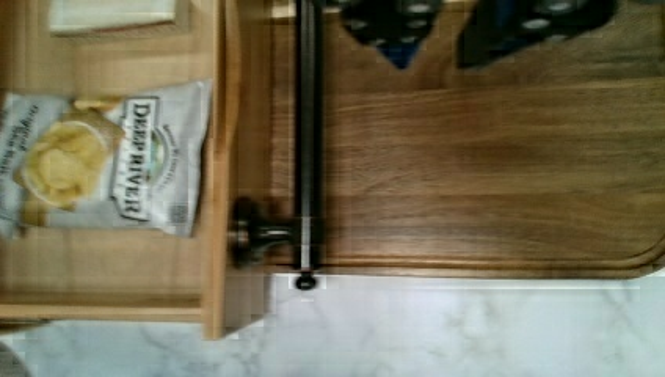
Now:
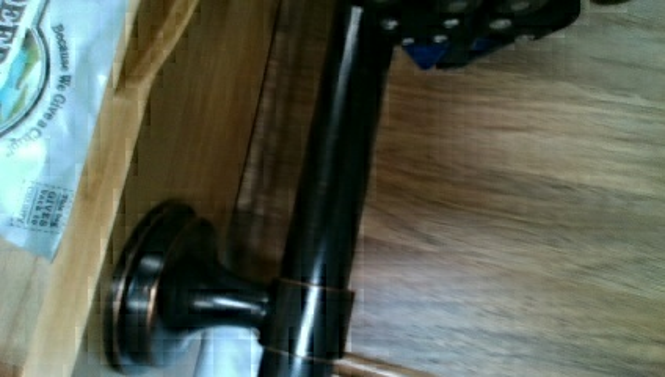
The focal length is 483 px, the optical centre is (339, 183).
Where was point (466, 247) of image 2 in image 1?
hidden
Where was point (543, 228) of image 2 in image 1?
[349, 172]
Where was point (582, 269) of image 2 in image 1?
[370, 188]
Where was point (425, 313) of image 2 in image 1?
hidden
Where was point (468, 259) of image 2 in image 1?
hidden
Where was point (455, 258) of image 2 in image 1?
hidden
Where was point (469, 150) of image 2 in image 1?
hidden
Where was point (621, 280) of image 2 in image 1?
[390, 189]
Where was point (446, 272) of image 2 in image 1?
hidden
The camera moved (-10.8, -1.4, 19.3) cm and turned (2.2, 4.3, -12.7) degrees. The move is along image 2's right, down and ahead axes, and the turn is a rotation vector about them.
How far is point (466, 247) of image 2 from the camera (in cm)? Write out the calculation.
Same point in image 1: hidden, so can't triangulate
Depth: about 20.7 cm
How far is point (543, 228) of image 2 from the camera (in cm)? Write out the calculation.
Same point in image 1: (349, 172)
Lens distortion: small
Without the rotation = (349, 172) rotated by (-2.2, -4.3, 12.7) degrees = (313, 189)
Disparity in x = 313 - 543 = -230 px
Pixels from centre = 313 - 339 = -26 px
Depth = (focal length * move right - pixels from centre * move ahead) / disparity = (483 * (-10.8) - (-26) * 19.3) / (-230) = (-5216.4 - (-501.8)) / (-230) = -4714.6 / (-230) = 20.5 cm
